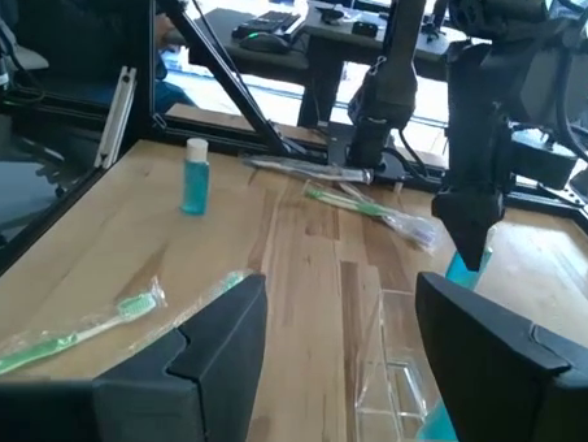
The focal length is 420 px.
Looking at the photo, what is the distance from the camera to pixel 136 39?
579mm

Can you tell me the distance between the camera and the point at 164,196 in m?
0.535

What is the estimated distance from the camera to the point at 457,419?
8.4 centimetres

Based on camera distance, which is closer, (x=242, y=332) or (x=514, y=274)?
(x=242, y=332)

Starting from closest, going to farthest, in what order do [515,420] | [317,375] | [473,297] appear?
[515,420], [473,297], [317,375]

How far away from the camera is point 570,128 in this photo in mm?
322

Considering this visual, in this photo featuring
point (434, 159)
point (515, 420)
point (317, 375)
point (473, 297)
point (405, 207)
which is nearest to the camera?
point (515, 420)

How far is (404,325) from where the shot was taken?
16.43 inches

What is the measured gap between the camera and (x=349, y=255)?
1.638ft

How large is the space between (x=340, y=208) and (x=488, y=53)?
28.3 centimetres

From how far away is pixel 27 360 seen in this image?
314mm

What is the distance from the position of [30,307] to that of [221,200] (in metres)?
0.250

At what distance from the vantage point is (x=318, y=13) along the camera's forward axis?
3.627ft

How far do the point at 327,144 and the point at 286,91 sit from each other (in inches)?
17.45

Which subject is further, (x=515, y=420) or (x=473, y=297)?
(x=473, y=297)

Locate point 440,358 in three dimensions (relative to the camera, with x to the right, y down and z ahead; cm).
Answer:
(3.2, 3.0, 9.0)

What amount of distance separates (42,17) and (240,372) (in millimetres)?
1194

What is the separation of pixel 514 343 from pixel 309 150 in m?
0.639

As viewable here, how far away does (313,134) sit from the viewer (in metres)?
0.792

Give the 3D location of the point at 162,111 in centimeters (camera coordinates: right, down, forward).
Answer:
(-21.4, -18.0, 69.3)

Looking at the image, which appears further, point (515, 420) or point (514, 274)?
point (514, 274)

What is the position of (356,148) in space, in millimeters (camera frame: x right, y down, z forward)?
(98, -113, 655)
